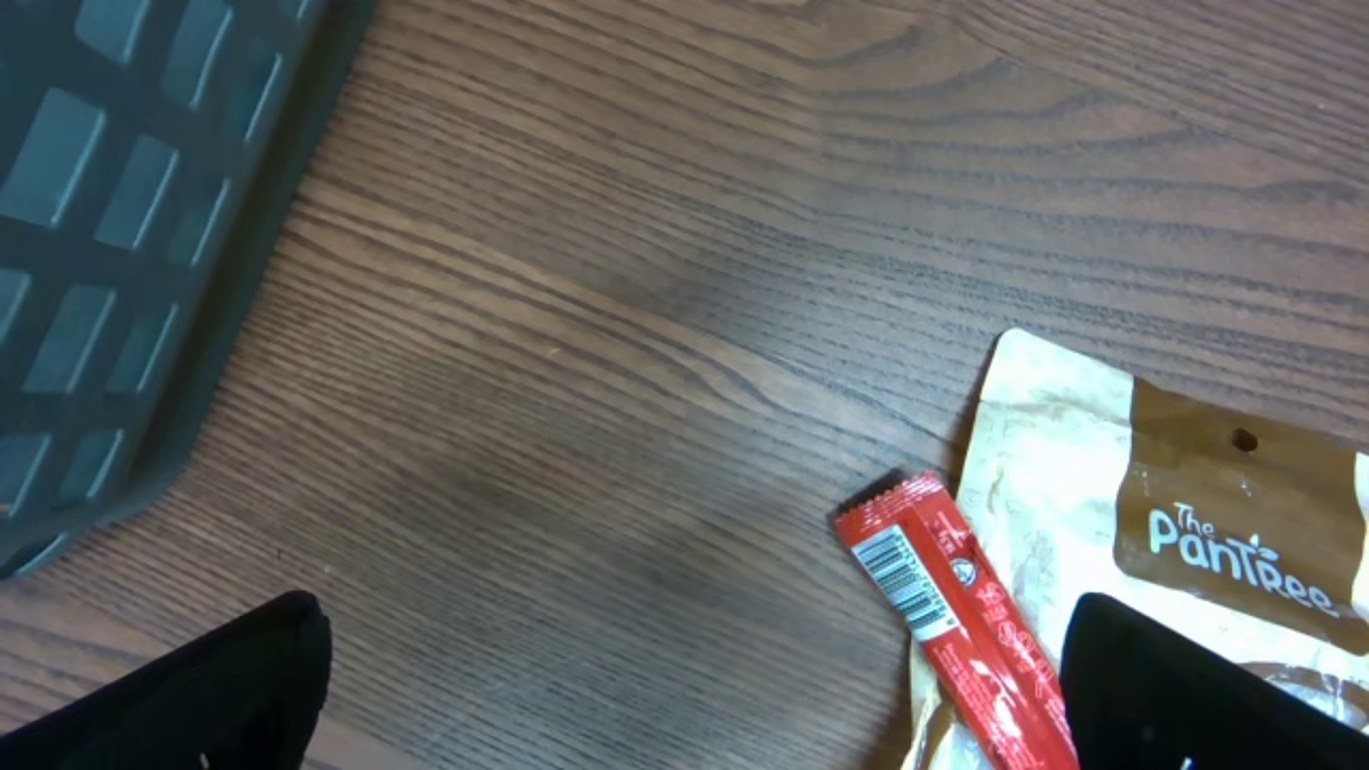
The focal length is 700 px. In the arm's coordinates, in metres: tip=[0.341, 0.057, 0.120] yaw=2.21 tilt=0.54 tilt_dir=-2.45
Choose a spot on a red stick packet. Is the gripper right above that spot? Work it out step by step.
Red stick packet: pixel (905, 533)
Where the gripper would land: (695, 525)
Error right in the picture ~ 0.062 m
Error up in the picture ~ 0.000 m
Picture right, in the arm's axes = (cos(yaw), sin(yaw)) = (cos(2.21), sin(2.21)) = (-0.597, 0.803)
Picture up, in the arm's axes = (-sin(yaw), cos(yaw)) = (-0.803, -0.597)
Move = error right * picture right + error up * picture up = 0.062 * (-0.597, 0.803) + 0.000 * (-0.803, -0.597) = (-0.037, 0.050) m
Goal = tip + move = (0.341, 0.057) + (-0.037, 0.050) = (0.304, 0.107) m
Length of the move = sqrt((-0.037)**2 + 0.050**2) = 0.062 m
Lined up (within 0.02 m)? 0.062 >= 0.02, so no
